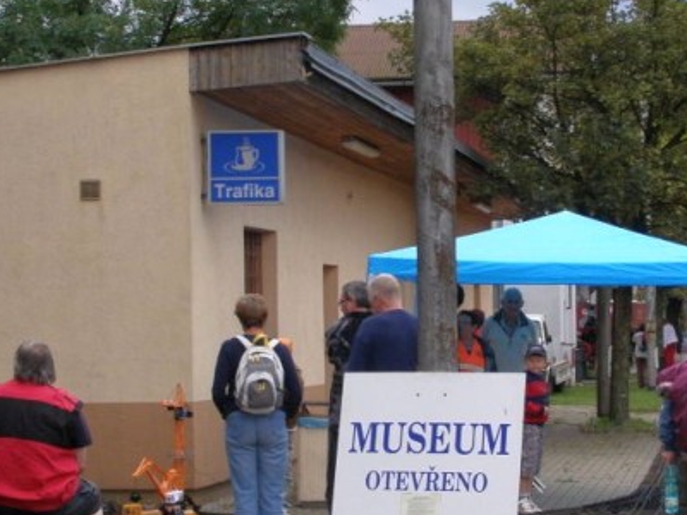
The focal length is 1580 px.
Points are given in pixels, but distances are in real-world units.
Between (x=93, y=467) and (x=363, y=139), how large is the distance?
5473 mm

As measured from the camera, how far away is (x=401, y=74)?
26.4 meters

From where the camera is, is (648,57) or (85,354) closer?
(85,354)

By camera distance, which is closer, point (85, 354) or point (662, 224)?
point (85, 354)

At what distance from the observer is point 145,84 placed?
1374 centimetres

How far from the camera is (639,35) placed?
20.0 m

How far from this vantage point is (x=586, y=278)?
45.1 feet

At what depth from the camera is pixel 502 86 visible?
20.8 m

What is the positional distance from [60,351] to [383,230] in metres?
8.32

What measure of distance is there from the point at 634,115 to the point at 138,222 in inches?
345

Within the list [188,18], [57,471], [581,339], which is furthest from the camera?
[581,339]

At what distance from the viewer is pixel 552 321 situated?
116 ft

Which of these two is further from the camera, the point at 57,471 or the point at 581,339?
the point at 581,339

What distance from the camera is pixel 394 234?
2243 cm

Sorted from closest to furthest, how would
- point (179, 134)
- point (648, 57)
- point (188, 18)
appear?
point (179, 134) < point (648, 57) < point (188, 18)

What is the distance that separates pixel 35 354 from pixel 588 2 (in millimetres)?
13325

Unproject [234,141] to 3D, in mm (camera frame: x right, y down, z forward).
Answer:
(-933, -995, 13686)

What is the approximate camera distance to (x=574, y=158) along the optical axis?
20.3 m

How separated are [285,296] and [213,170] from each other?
3.27 metres

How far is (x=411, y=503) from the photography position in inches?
345

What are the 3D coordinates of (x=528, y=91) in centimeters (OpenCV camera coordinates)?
(242, -217, 2063)

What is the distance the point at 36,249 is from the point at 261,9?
16.9 meters

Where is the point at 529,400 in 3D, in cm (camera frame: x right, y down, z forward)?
(145, 112, 1224)
